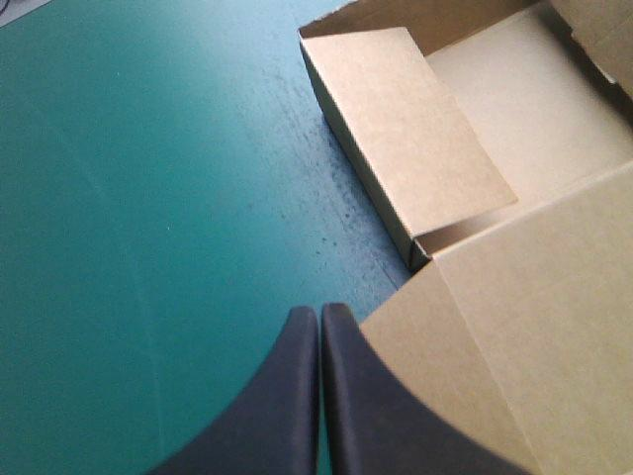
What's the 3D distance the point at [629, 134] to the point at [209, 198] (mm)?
362 mm

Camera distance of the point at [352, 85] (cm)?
36.0 cm

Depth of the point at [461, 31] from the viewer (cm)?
45.3 cm

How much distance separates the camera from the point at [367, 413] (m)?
0.072 m

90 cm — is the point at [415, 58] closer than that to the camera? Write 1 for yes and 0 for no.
1

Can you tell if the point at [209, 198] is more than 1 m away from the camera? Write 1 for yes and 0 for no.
0

